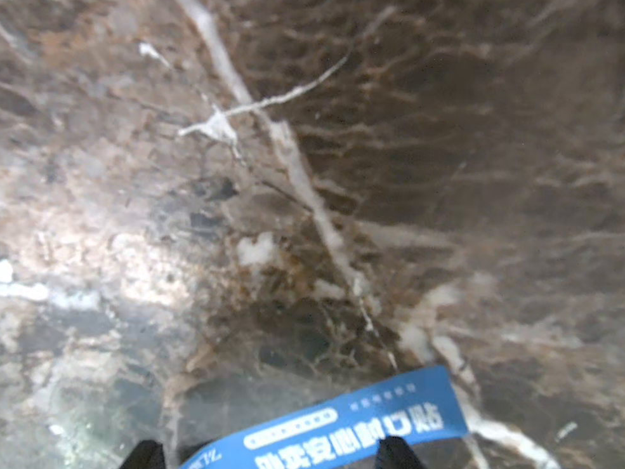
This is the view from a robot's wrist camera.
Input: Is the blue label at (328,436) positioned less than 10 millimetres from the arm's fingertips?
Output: no
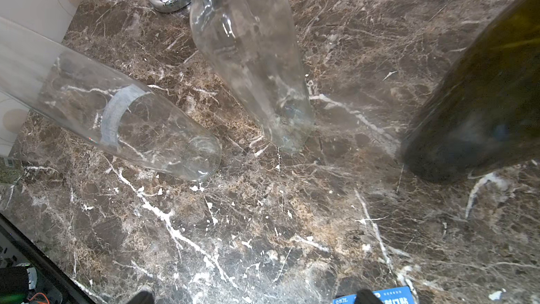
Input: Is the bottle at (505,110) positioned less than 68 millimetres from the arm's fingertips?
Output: no
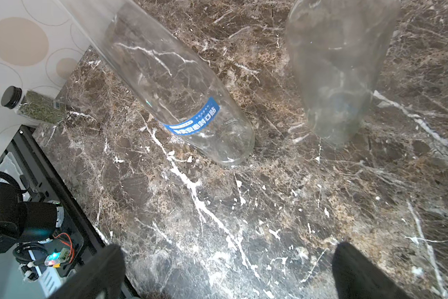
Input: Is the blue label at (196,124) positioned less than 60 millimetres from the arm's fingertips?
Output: no
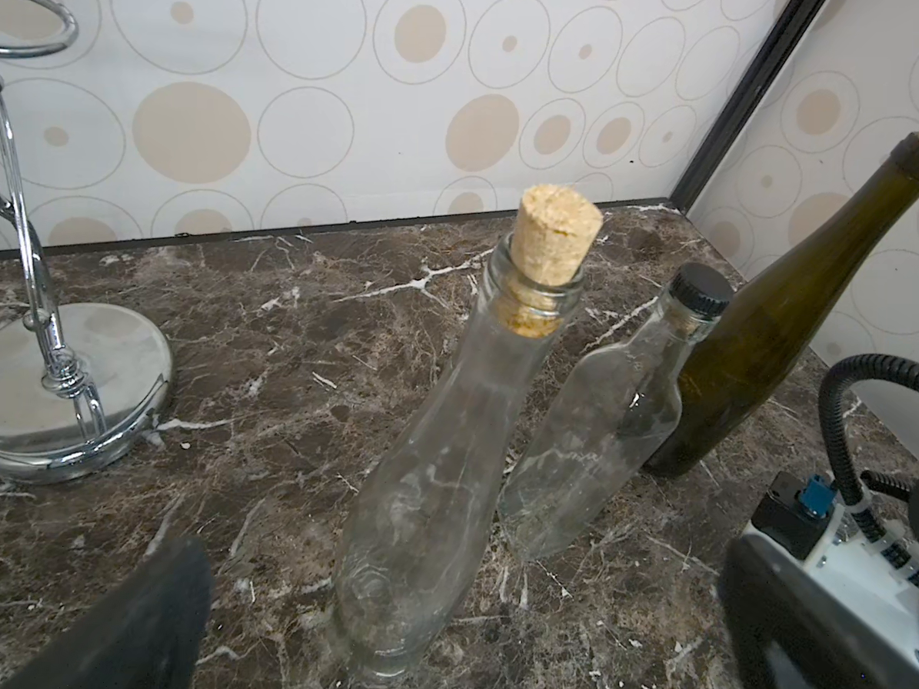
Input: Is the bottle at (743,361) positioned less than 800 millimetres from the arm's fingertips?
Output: yes
